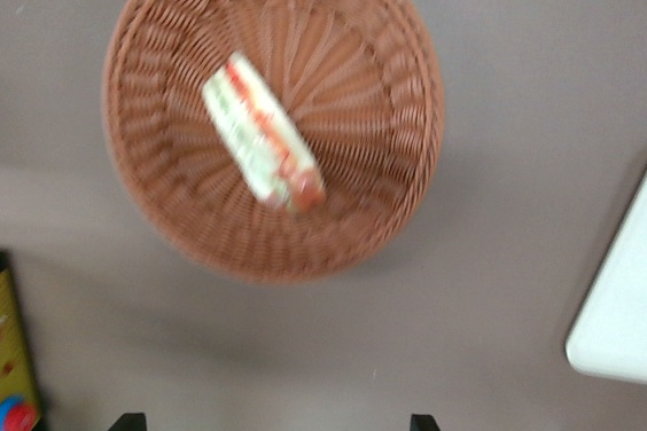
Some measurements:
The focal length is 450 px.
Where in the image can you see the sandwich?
260,133
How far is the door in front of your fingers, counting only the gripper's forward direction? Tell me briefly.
I don't see the door anywhere in the frame.
